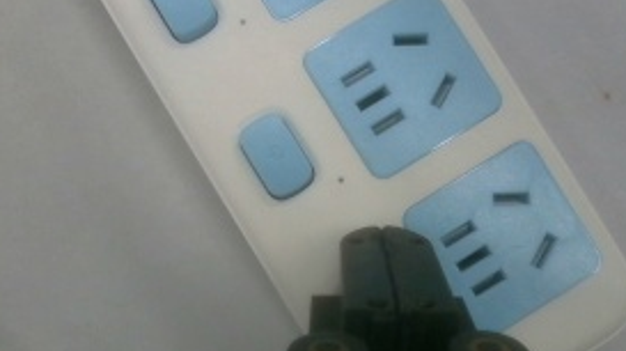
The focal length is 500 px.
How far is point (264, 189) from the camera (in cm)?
11.1
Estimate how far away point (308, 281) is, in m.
0.11
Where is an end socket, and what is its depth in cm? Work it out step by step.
Position in the image: (503, 235)
Edges: (463, 177), (547, 303)
Size in the image = √((547 − 463)² + (303 − 177)²) = 151 px
Real size ≈ 3.4 cm
Depth = focal length × real size ÷ size in the image = 500 × 3.4 ÷ 151 = 11.3 cm
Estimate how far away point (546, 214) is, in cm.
11.1
